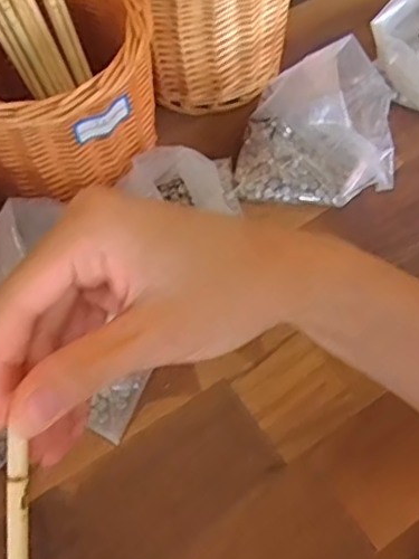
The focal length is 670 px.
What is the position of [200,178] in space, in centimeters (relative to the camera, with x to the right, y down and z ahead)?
(-0.7, -8.0, 52.7)

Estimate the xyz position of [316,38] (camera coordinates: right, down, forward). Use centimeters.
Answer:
(12.5, -28.2, 76.8)

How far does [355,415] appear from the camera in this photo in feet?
1.585

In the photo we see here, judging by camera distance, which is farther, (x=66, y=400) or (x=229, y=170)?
(x=229, y=170)

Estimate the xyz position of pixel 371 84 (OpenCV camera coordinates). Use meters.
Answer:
(0.141, -0.169, 0.572)

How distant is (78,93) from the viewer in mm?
453

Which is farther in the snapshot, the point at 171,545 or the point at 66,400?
the point at 171,545

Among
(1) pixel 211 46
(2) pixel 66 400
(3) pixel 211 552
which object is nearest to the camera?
(2) pixel 66 400

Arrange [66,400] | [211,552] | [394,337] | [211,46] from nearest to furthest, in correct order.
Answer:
[66,400] → [394,337] → [211,552] → [211,46]

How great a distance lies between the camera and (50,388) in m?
0.226

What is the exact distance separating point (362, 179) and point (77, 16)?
0.275 meters

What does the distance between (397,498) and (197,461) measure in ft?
0.448

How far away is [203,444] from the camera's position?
47.8 centimetres

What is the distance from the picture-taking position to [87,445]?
476mm

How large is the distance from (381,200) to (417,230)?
0.135 ft

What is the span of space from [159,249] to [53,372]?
0.182 feet

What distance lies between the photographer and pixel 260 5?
0.540 meters

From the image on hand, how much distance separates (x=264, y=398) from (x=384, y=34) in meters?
0.337

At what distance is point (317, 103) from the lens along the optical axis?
21.18 inches

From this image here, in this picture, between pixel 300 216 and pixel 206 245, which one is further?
pixel 300 216

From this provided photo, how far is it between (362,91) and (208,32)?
143 millimetres

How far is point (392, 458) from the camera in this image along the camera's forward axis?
0.469 metres

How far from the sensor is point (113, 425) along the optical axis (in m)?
0.485
